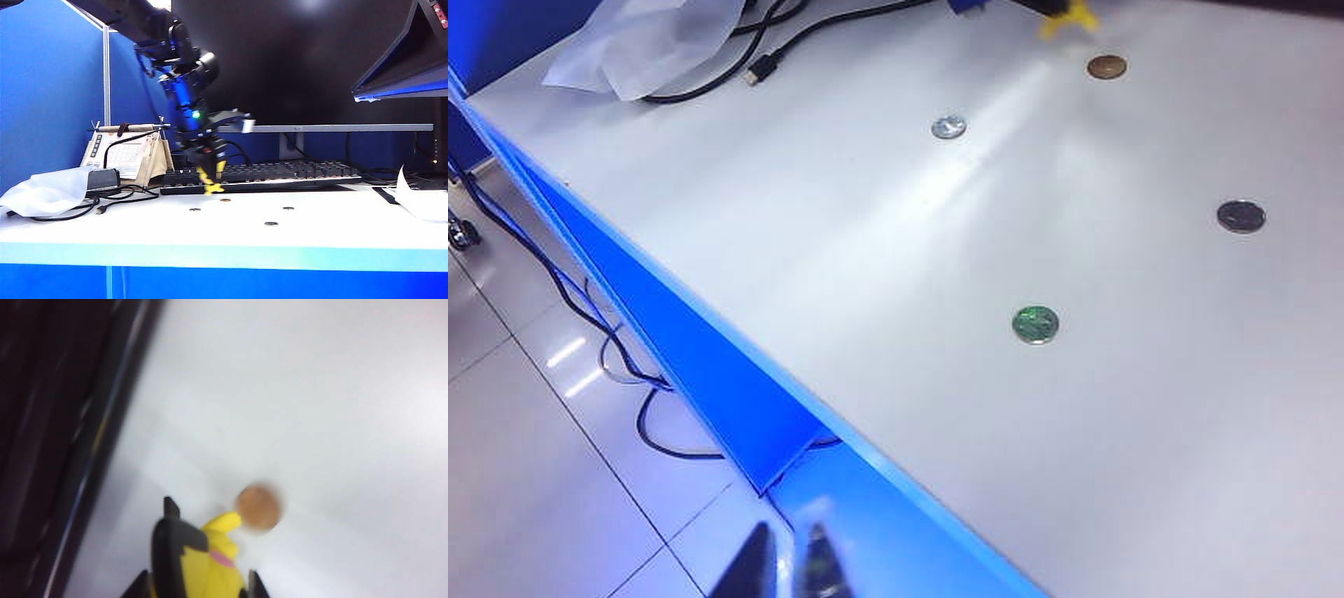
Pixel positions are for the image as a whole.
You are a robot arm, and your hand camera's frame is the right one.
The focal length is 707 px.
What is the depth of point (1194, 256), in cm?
30.2
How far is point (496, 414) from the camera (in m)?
1.30
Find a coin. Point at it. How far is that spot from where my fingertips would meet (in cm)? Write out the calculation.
Where the fingertips would meet: pixel (787, 532), depth ≈ 9.6 cm
Coin: pixel (1105, 65), depth ≈ 39.6 cm
Ahead = object depth - fingertip depth = 39.6 - 9.6 = 30.0 cm
Right of the fingertips ≈ 14.9 cm
Down from the fingertips ≈ -14.2 cm
Total distance = √(ahead² + right² + down²) = √(30.0² + 14.9² + (-14.2)²) = 36.4 cm
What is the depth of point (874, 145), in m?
0.40
